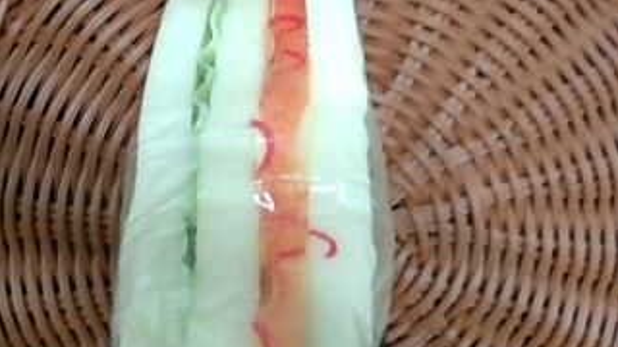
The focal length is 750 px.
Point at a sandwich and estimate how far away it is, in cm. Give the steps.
Location: (259, 238)
Edge pixels: (121, 254), (389, 287)
Size in the image = √((389 − 121)² + (287 − 254)²) = 270 px
True size ≈ 5.1 cm
Depth = focal length × true size ÷ size in the image = 750 × 5.1 ÷ 270 = 14.2 cm
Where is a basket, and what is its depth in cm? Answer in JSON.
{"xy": [615, 143], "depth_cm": 21.7}
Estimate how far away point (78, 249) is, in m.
0.22
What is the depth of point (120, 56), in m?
0.21
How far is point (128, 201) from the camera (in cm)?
15.0
